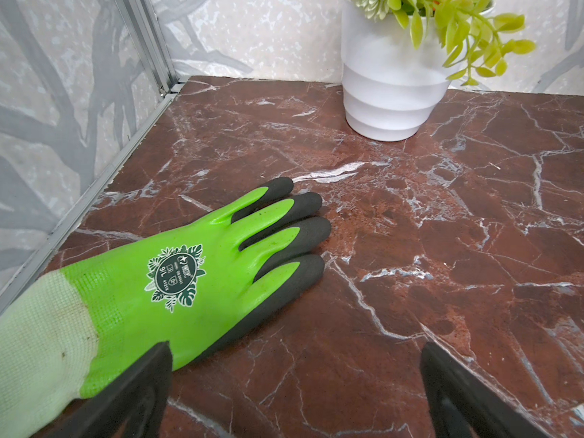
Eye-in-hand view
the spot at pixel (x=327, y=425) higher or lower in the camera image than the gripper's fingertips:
Lower.
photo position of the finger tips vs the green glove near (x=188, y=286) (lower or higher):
Lower.
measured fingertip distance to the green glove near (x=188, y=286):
10 centimetres.
